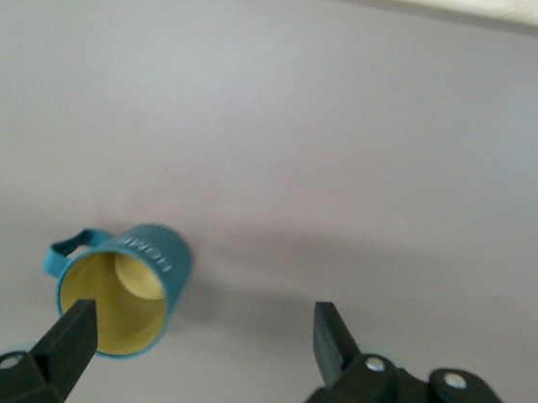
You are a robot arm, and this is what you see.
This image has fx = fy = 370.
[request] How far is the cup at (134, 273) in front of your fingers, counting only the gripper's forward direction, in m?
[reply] 0.170
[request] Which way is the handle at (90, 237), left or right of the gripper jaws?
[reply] left
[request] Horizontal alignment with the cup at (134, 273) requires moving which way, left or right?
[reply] left
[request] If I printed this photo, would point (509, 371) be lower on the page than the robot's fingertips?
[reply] yes
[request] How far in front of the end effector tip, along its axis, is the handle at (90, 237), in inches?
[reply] 7.4
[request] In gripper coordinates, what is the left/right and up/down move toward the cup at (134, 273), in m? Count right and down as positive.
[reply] -0.078, 0.050
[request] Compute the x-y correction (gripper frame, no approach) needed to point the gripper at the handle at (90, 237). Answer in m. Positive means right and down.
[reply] -0.124, 0.022
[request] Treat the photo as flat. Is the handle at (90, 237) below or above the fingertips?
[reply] above
